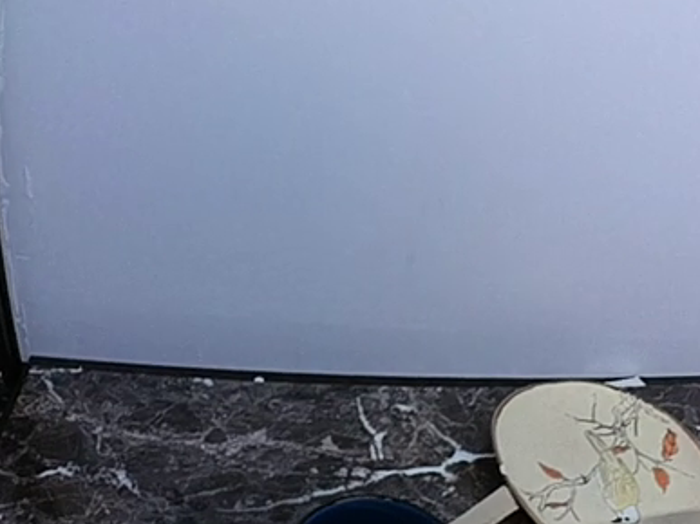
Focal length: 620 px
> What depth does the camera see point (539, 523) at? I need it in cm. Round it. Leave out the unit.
37
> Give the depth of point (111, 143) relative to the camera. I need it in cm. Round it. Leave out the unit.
44
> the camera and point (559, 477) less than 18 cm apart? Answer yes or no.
No.
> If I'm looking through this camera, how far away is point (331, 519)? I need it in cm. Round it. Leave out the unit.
30
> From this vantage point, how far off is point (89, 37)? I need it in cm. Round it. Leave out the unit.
40
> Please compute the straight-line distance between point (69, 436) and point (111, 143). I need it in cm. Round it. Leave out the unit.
22
